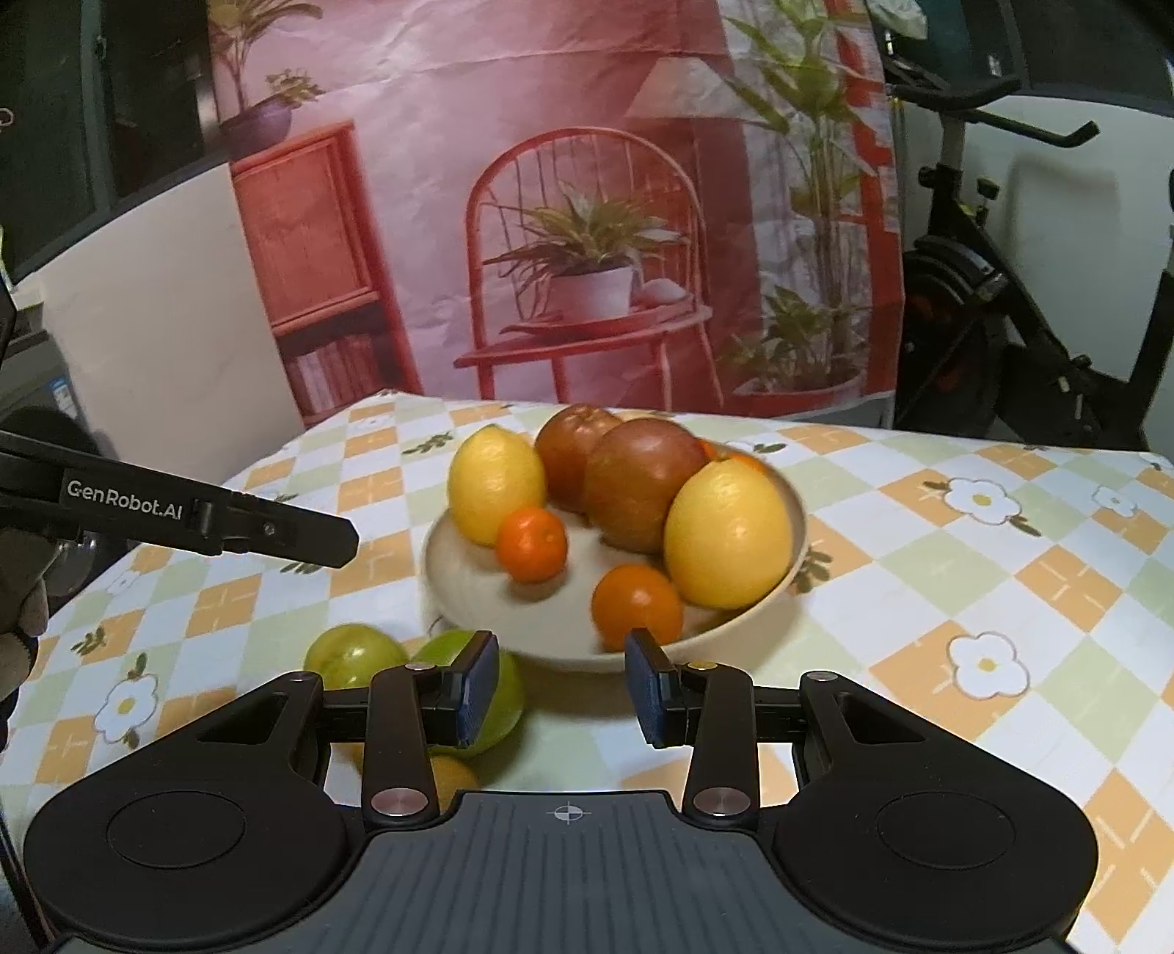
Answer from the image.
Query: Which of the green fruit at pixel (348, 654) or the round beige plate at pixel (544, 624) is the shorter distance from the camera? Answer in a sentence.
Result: The green fruit at pixel (348, 654) and the round beige plate at pixel (544, 624) differ in depth, and the closer of them is the green fruit.
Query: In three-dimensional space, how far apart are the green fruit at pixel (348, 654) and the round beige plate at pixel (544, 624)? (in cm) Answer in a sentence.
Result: The real-world distance between the green fruit at pixel (348, 654) and the round beige plate at pixel (544, 624) is approximately 9.3 centimetres.
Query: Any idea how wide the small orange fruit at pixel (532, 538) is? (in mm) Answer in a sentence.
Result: Width-wise, the small orange fruit at pixel (532, 538) comes in at 36 millimetres.
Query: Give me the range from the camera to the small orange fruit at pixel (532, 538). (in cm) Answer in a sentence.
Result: Measured from the camera, the small orange fruit at pixel (532, 538) is 26.5 centimetres away.
